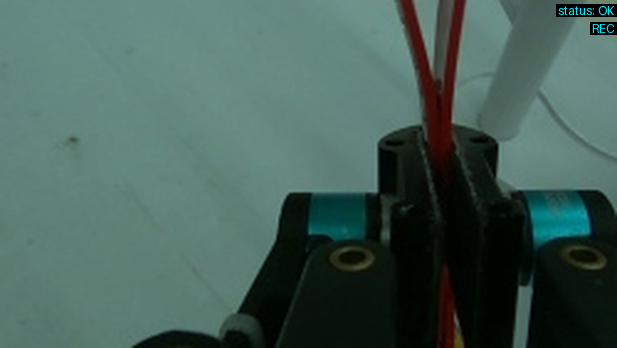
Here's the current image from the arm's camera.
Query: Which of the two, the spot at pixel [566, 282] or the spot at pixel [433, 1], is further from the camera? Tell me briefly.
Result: It would be the spot at pixel [433, 1].
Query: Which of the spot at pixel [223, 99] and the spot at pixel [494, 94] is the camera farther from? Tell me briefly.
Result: The spot at pixel [223, 99] is deeper.
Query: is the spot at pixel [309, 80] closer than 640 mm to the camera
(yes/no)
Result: yes
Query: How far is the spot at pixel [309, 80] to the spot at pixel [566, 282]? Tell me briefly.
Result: Around 230 mm.
